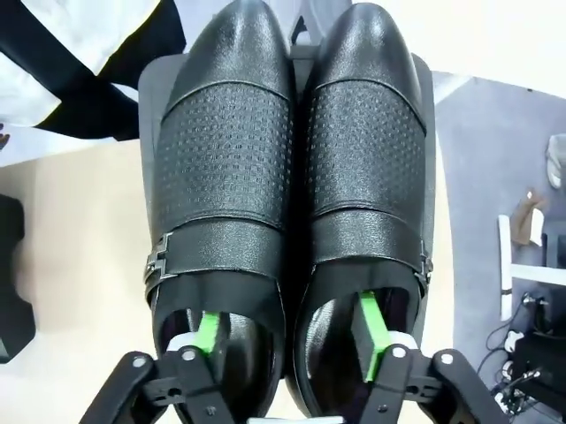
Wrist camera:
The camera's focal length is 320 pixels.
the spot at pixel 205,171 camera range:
140 mm
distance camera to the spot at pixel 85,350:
294 mm
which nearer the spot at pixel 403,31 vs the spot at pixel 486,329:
The spot at pixel 403,31
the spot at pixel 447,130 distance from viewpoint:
1234 mm
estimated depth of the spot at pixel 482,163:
1244 mm
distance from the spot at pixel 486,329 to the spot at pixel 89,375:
1514 mm
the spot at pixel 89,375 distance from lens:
292 mm
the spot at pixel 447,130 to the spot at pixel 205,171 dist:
1370 mm
